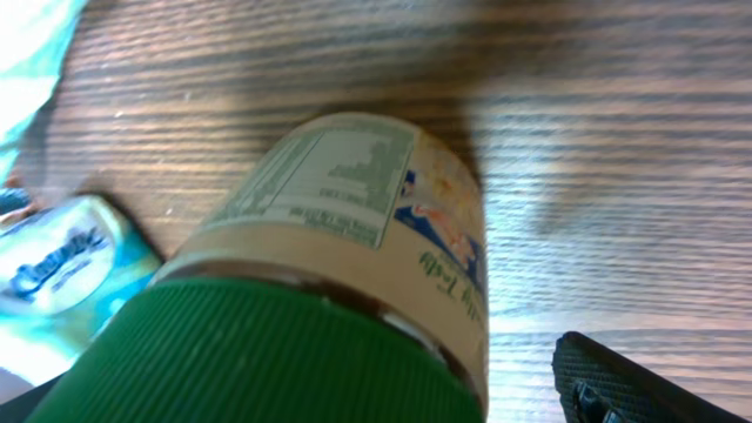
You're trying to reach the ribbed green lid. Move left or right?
Left.
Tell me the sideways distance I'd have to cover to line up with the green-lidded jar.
Left 9mm.
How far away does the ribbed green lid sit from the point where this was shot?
51mm.
